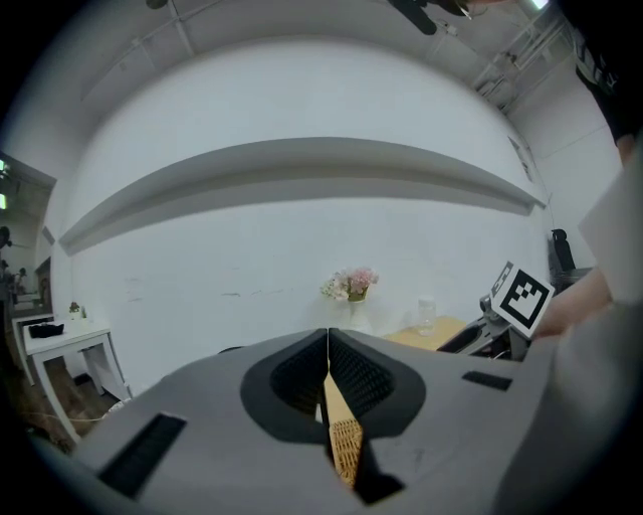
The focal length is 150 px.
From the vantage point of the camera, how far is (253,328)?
539mm

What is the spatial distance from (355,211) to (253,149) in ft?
1.617

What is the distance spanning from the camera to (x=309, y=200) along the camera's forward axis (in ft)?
2.064

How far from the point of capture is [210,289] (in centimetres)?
54.0

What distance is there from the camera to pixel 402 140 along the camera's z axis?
0.527 metres

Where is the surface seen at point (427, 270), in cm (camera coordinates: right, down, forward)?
(50.1, 7.1, 65.7)

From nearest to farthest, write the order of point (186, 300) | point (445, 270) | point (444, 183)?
point (186, 300), point (445, 270), point (444, 183)

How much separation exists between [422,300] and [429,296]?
0.132 metres

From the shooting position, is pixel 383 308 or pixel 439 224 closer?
pixel 383 308

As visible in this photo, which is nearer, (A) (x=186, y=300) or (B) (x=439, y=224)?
(A) (x=186, y=300)

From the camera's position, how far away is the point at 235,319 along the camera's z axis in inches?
21.10

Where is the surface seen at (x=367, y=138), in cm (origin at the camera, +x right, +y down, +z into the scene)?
(16.9, -46.7, 50.5)

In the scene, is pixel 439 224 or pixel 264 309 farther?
pixel 439 224

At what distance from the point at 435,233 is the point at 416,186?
0.899ft

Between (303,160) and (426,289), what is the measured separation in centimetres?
82.8

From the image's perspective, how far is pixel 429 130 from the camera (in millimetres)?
566

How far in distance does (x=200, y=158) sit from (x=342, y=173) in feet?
2.054

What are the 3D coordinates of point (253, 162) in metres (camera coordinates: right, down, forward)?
(-0.308, -0.405, 0.565)

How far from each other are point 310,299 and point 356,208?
1.412 ft

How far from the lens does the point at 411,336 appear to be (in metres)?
0.556

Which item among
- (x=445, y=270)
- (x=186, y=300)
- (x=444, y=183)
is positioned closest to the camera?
(x=186, y=300)

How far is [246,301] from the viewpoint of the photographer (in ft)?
1.806

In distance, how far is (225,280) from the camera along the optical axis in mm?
552
